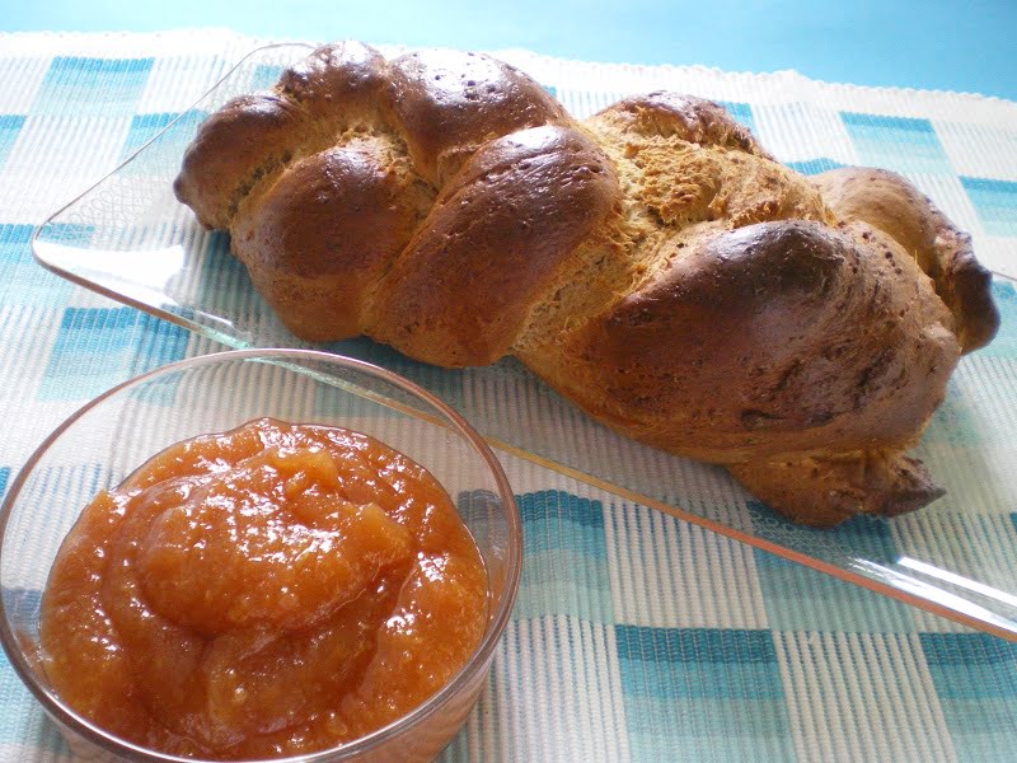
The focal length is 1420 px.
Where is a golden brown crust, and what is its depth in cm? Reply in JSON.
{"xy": [608, 260], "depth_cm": 49.7}
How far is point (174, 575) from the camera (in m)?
0.415
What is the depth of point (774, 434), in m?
0.492
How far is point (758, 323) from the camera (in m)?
0.471
